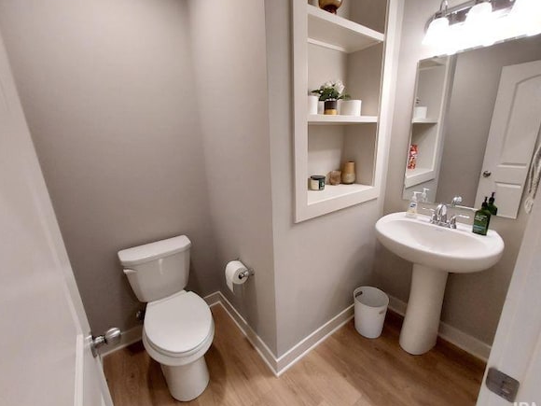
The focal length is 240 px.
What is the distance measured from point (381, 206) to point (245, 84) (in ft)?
4.39

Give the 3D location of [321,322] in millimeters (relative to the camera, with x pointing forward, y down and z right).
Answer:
(1680, 831, 356)

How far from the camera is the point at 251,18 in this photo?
103 centimetres

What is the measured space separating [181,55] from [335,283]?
1848mm

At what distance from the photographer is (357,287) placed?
1895 mm

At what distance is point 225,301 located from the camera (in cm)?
205

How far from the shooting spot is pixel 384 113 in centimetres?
155

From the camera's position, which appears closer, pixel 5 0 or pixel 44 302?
pixel 44 302

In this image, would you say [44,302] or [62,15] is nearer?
[44,302]

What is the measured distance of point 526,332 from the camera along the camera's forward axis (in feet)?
1.46

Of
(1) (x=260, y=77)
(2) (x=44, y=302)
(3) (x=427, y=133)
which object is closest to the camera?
(2) (x=44, y=302)

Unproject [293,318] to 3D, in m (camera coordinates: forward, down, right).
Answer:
(1.48, 0.71, 0.14)

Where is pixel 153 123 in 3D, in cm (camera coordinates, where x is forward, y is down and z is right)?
(156, -51, -76)

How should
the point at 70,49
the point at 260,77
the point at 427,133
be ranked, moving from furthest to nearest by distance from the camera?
the point at 427,133 → the point at 70,49 → the point at 260,77

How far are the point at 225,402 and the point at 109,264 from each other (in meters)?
1.09

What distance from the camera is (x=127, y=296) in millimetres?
1683

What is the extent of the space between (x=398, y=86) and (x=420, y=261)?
44.6 inches

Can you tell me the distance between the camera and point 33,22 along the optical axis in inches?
45.9

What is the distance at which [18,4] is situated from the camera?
3.69ft

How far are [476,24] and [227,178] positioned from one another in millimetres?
1571

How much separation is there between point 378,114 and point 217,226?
136cm

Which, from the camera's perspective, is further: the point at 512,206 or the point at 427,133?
the point at 427,133

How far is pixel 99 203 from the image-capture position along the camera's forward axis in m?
1.48
